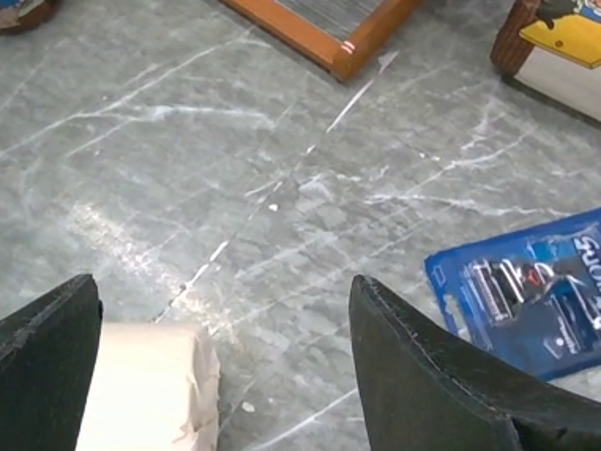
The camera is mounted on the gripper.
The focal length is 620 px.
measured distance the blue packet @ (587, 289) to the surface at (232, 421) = 9.7 in
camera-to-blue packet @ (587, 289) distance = 16.6 in
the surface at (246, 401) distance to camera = 15.9 in
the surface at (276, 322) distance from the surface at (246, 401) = 2.2 in
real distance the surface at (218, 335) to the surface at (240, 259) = 2.2 in
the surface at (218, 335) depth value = 16.4 in
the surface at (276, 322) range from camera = 16.7 in
